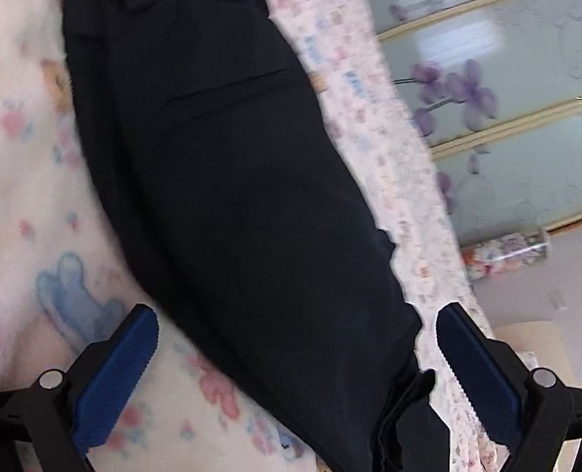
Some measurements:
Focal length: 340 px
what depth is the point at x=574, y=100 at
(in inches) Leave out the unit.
62.2
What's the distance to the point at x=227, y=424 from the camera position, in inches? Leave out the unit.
4.9
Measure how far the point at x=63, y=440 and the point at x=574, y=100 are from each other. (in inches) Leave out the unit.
105.4
